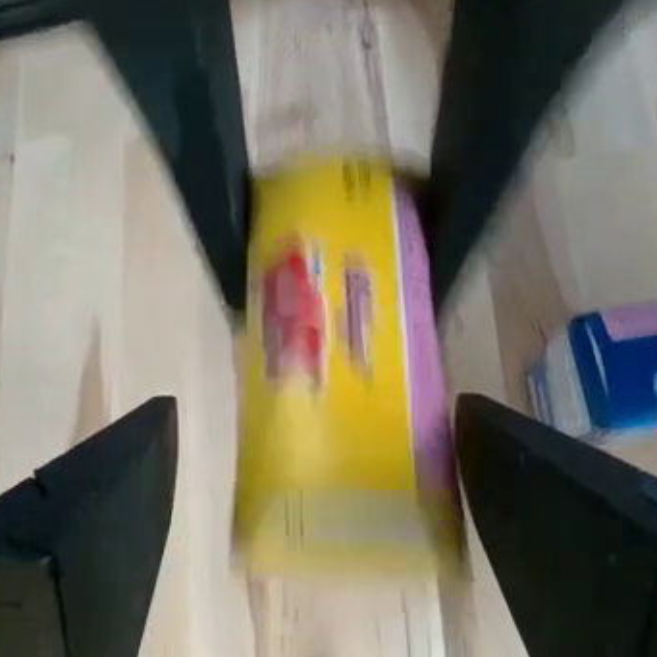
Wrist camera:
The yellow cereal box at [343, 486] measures 3 cm across.
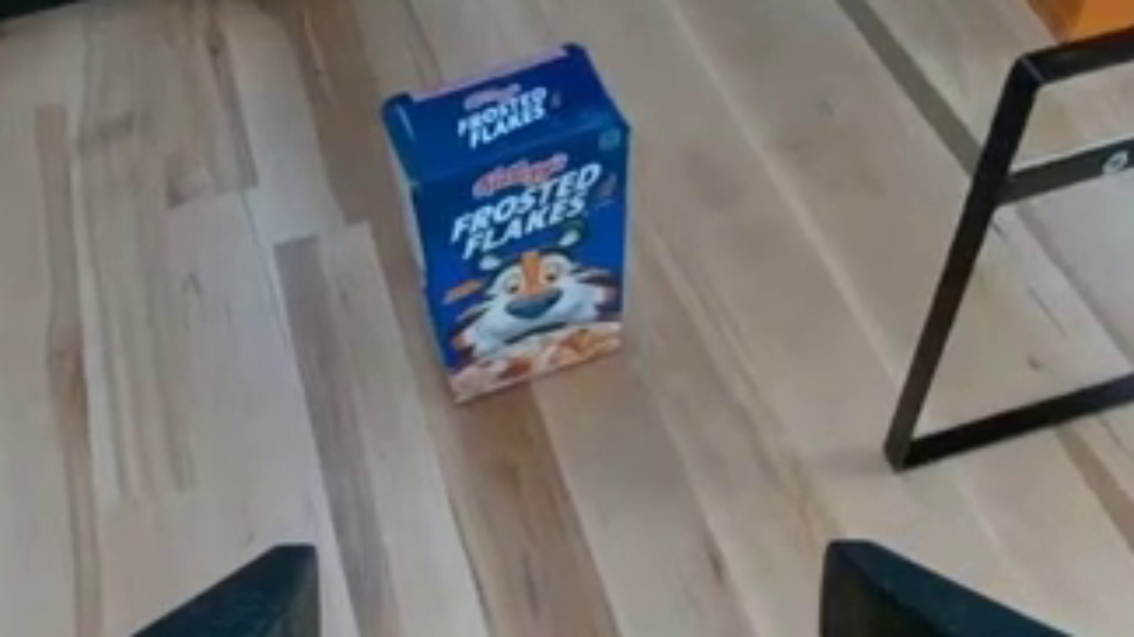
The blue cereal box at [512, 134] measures 7 cm across.
